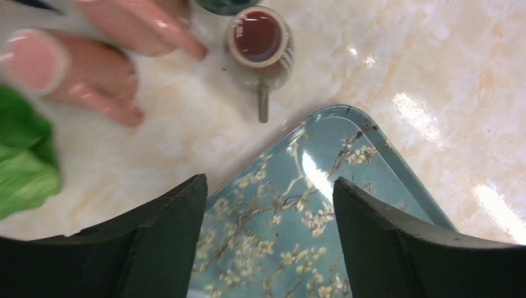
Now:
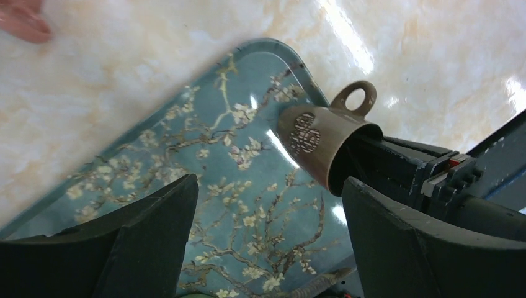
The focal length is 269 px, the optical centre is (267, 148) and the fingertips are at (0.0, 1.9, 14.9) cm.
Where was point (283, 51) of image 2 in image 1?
[354, 114]
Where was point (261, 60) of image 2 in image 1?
[331, 124]
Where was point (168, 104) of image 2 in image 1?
[241, 172]
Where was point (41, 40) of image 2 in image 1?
[136, 125]
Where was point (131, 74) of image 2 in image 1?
[207, 146]
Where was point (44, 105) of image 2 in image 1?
[130, 179]
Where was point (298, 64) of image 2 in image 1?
[371, 126]
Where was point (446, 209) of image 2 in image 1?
out of view
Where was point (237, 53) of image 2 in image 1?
[309, 120]
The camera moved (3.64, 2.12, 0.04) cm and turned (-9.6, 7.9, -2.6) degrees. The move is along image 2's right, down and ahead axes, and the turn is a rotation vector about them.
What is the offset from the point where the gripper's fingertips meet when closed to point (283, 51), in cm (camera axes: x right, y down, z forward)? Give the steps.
Match in image 1: (354, 114)
Lens distortion: small
Corrected for the turn = (354, 114) rotated by (9.6, -7.9, 2.6) degrees = (319, 72)
Shift in x = 319 − 283 = 36 px
Pixels from centre = 319 − 267 = 52 px
Depth = (focal length × move right − pixels from centre × move ahead) / shift = (269 × 3.64 − 52 × 0.04) / 36 = (979.16 − 2.08) / 36 = 977.08 / 36 = 27.1 cm
Right of the camera = (x − centre x) × depth / focal length = (283 − 267) × 27.1 / 269 = 1.6 cm
Down from the camera = (y − centre y) × depth / focal length = (51 − 148) × 27.1 / 269 = -9.8 cm
From the fingertips = (right, down, depth) − fingertips = (1.6, -9.8, 27.1) − (0.0, 1.9, 14.9) = (1.6, -11.7, 12.2) cm
Is that point where the fingertips would close? no
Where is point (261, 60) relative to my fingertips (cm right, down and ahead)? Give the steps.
Match in image 1: (331, 124)
Lens distortion: small
Corrected for the turn = (331, 124) rotated by (9.6, -7.9, 2.6) degrees = (296, 81)
Shift in x = 296 − 261 = 35 px
Pixels from centre = 296 − 267 = 29 px
Depth = (focal length × move right − pixels from centre × move ahead) / shift = (269 × 3.64 − 29 × 0.04) / 35 = (979.16 − 1.16) / 35 = 978 / 35 = 27.9 cm
Right of the camera = (x − centre x) × depth / focal length = (261 − 267) × 27.9 / 269 = -0.6 cm
Down from the camera = (y − centre y) × depth / focal length = (60 − 148) × 27.9 / 269 = -9.1 cm
From the fingertips = (right, down, depth) − fingertips = (-0.6, -9.1, 27.9) − (0.0, 1.9, 14.9) = (-0.6, -11.0, 13.0) cm
Is that point where the fingertips would close? no
